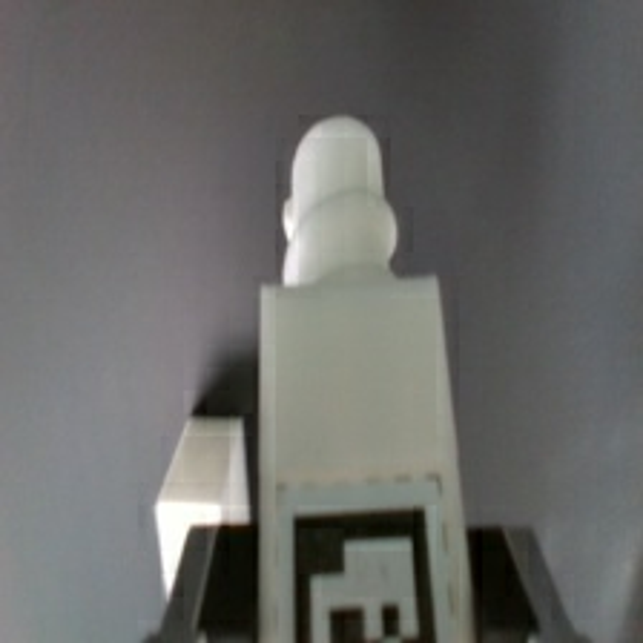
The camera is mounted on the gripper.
<question>Report the depth value at the surface at <549, 305>. Use meters.</question>
<answer>roughly 0.151 m</answer>
<question>Report the depth value at the surface at <506, 110>. Use meters.</question>
<answer>roughly 0.138 m</answer>
<question>Report the depth value at the surface at <179, 314>. Use meters.</question>
<answer>roughly 0.162 m</answer>
<question>Report the depth value at the surface at <231, 388>. Use meters.</question>
<answer>roughly 0.167 m</answer>
